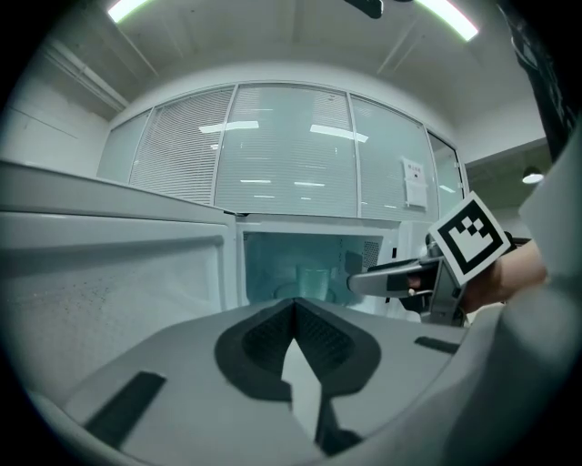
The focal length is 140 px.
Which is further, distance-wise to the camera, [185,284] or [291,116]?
[291,116]

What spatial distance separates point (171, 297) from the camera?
0.10 m

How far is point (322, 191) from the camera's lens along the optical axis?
3.126 ft

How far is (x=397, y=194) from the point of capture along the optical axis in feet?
3.28

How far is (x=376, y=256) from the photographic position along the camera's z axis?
0.880ft

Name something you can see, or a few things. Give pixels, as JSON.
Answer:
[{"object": "open door", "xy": [110, 283]}]

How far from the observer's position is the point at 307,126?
3.082ft

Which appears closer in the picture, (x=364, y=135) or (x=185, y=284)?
(x=185, y=284)

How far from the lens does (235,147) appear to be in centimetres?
90.6

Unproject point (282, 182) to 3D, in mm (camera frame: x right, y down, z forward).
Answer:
(-69, -353, 934)

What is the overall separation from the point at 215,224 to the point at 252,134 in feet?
3.54

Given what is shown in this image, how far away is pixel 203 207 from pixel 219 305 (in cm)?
14.9

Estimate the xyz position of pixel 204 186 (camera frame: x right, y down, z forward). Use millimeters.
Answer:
(-657, -347, 896)

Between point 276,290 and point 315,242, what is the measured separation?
0.751ft

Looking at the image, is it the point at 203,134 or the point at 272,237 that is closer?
the point at 272,237

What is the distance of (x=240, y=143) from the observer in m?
0.91

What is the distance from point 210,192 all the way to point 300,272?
3.139 feet

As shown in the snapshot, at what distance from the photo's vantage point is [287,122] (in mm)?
929
